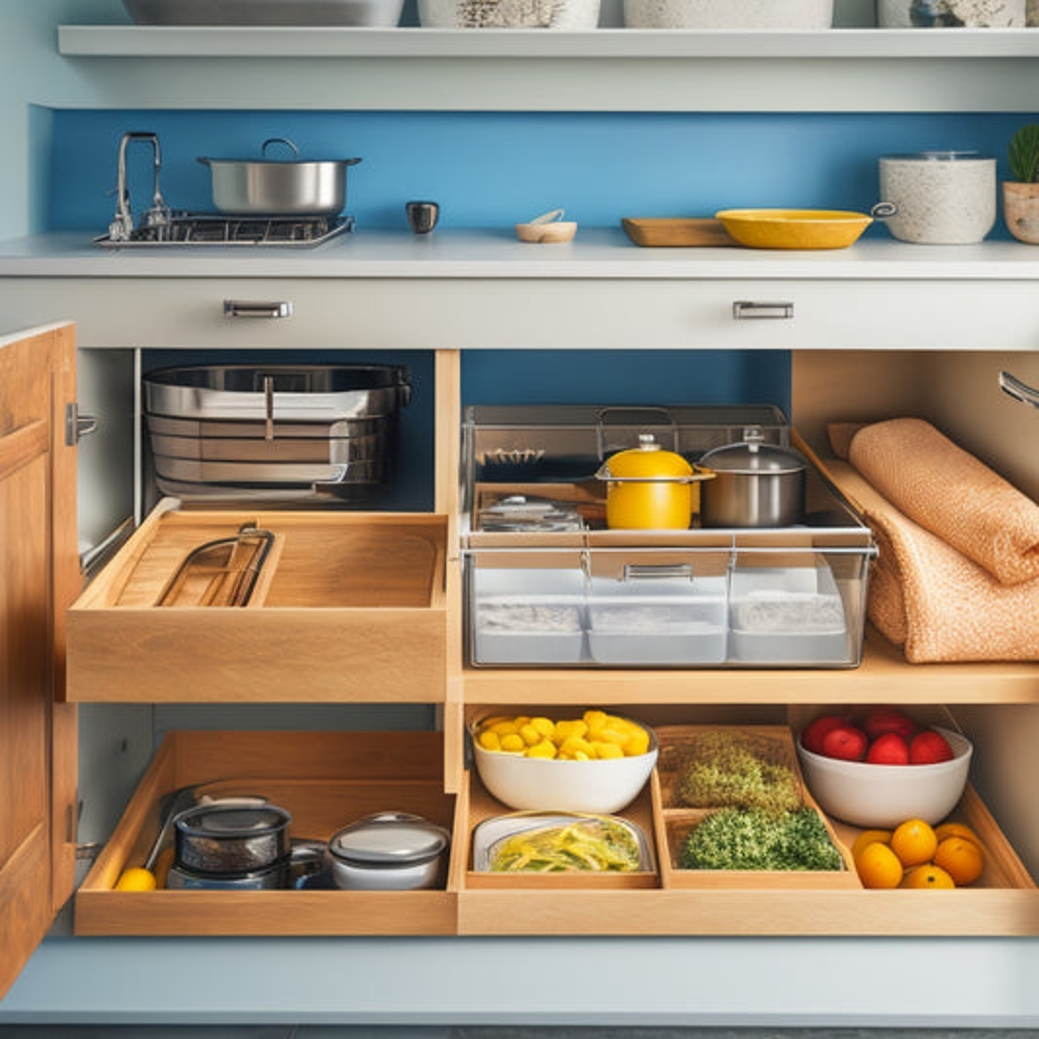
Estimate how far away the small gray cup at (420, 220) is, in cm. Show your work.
Opposite edges: (406, 213), (439, 213)
True span: about 5.4 cm
Apparent span = 439 - 406 = 33 px
Focal length: about 1450 px
Depth = focal length * true span / apparent span = 1450 * 5.4 / 33 = 237.3 cm
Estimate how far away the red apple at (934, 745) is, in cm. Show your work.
Opposite edges: (908, 750), (953, 750)
True span: about 6.4 cm
Apparent span = 953 - 908 = 45 px
Depth = focal length * true span / apparent span = 1450 * 6.4 / 45 = 206.2 cm
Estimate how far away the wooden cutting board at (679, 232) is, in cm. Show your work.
Opposite edges: (625, 233), (726, 232)
True span: about 15.1 cm
Apparent span = sqrt((726 - 625)^2 + (233 - 232)^2) = 101 px
Depth = focal length * true span / apparent span = 1450 * 15.1 / 101 = 216.8 cm
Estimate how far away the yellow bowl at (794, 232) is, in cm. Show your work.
Opposite edges: (716, 216), (874, 220)
True span: about 22.7 cm
Apparent span = sqrt((874 - 716)^2 + (220 - 216)^2) = 158 px
Depth = focal length * true span / apparent span = 1450 * 22.7 / 158 = 208.3 cm
